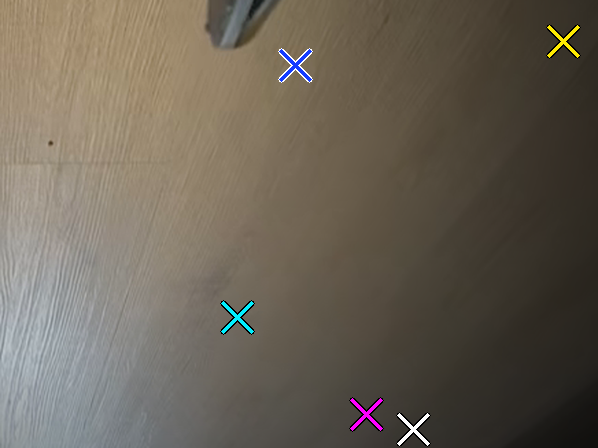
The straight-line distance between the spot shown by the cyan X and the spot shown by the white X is 68.9 centimeters.
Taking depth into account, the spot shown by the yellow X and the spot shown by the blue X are 25.4 centimeters apart.
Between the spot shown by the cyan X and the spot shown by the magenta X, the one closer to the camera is the spot shown by the cyan X.
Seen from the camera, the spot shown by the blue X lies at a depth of 58.8 centimeters.
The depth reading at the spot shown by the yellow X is 69.0 centimeters.
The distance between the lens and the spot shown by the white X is 147.8 centimeters.
